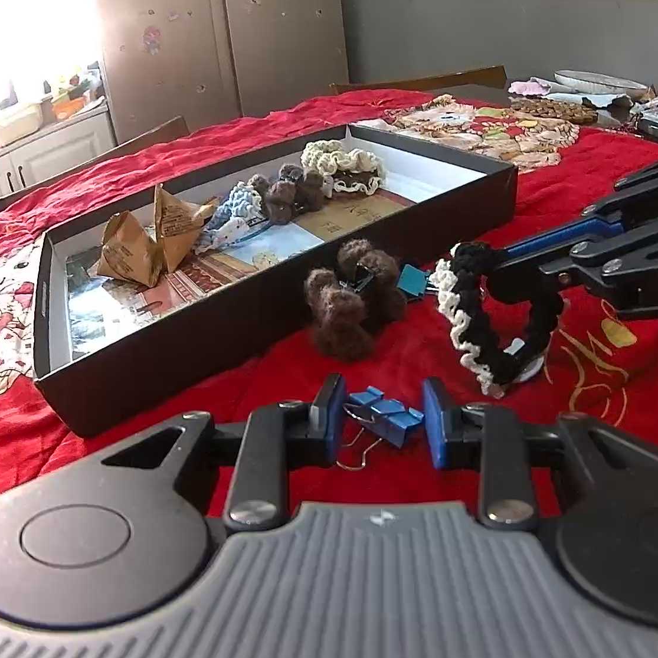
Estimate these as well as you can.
In the camera's view, which way would the black-and-white scrunchie need to slide to line up with the brown fuzzy hair clip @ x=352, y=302: left or right?
Answer: left
Moving the black-and-white scrunchie which way, right or left, would make it less off-centre in the picture?
Answer: left
